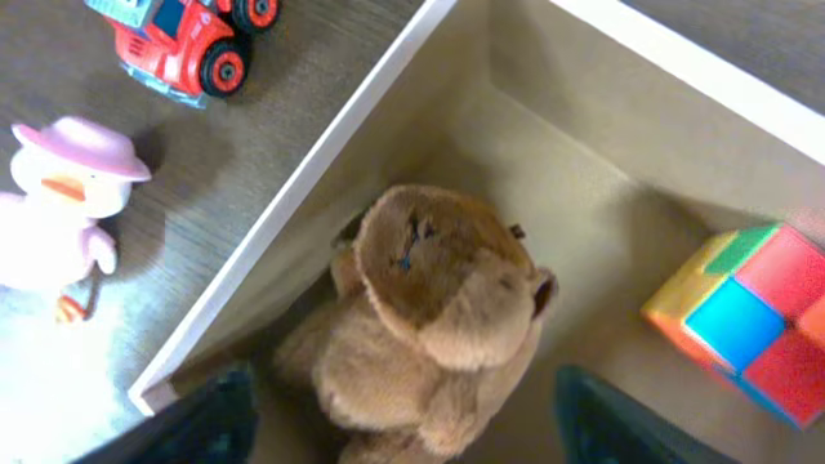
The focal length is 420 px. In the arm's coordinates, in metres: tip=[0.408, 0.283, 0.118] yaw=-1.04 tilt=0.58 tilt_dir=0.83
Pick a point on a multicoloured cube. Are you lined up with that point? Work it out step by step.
Multicoloured cube: at (737, 308)
Where the gripper would land: (432, 355)
Gap right in the image ≈ 0.104 m
Gap up in the image ≈ 0.014 m
Image right, in the arm's axes = (cos(yaw), sin(yaw)) = (cos(-1.04), sin(-1.04)) = (0.506, -0.862)
Image up, in the arm's axes = (-sin(yaw), cos(yaw)) = (0.862, 0.506)
Move = gap right × image right + gap up × image up = 0.104 × (0.506, -0.862) + 0.014 × (0.862, 0.506) = (0.065, -0.083) m
New position = tip + move = (0.408, 0.283) + (0.065, -0.083) = (0.473, 0.200) m
Length of the move = √(0.065² + (-0.083)²) = 0.105 m
Lined up (within 0.02 m)? 0.105 ≥ 0.02, so no
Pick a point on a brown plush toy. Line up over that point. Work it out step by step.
Brown plush toy: at (410, 355)
Where the gripper would land: (432, 355)
Gap right in the image ≈ -0.009 m
Gap up in the image ≈ -0.002 m
Image right, in the arm's axes = (cos(yaw), sin(yaw)) = (cos(-1.04), sin(-1.04)) = (0.506, -0.862)
Image up, in the arm's axes = (-sin(yaw), cos(yaw)) = (0.862, 0.506)
Move = gap right × image right + gap up × image up = -0.009 × (0.506, -0.862) + (-0.002) × (0.862, 0.506) = (-0.006, 0.007) m
New position = tip + move = (0.408, 0.283) + (-0.006, 0.007) = (0.402, 0.290) m
Length of the move = √((-0.006)² + 0.007²) = 0.009 m
Lined up before the move (within 0.02 m)? 0.009 < 0.02, so yes
